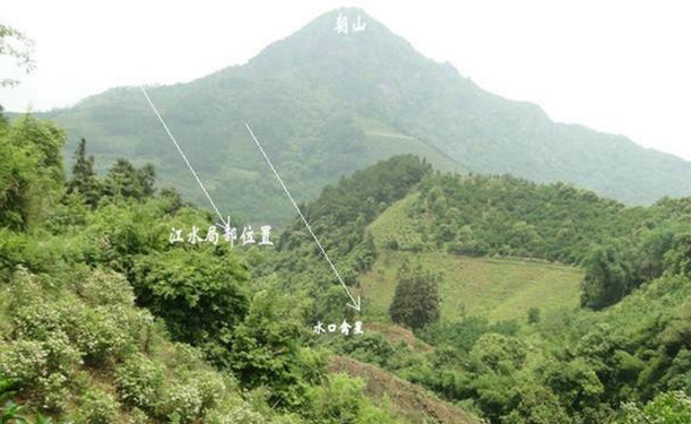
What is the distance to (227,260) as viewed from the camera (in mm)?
11603

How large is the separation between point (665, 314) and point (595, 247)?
1947cm

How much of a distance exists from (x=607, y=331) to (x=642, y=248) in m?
19.0

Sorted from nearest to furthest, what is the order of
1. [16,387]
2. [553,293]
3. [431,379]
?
[16,387] < [431,379] < [553,293]

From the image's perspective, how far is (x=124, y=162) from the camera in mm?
28600

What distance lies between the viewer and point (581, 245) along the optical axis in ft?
174

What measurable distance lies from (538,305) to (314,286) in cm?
1458

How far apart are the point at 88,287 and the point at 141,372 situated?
6.78 feet

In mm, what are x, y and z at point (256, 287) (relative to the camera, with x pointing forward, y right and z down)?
(12837, -1545, 1311)

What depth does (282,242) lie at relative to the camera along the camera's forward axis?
6700cm

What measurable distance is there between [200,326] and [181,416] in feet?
12.5

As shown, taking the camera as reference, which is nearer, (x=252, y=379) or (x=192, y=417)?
(x=192, y=417)

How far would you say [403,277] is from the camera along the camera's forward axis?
49.1 m

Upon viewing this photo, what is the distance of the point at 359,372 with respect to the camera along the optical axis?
19.6 m

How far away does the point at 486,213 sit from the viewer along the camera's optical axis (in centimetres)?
6112

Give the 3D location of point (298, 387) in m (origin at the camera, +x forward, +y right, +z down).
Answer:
(11.45, -0.73, 2.71)

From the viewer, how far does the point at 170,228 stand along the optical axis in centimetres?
1190

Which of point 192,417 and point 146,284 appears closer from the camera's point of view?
point 192,417

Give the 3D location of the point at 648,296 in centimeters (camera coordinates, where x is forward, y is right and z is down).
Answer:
(3824, 1562, 437)

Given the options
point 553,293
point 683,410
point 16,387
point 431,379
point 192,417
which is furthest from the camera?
point 553,293

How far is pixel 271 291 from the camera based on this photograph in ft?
38.1

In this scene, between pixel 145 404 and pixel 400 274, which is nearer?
pixel 145 404

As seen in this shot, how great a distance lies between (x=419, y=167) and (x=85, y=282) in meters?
63.6
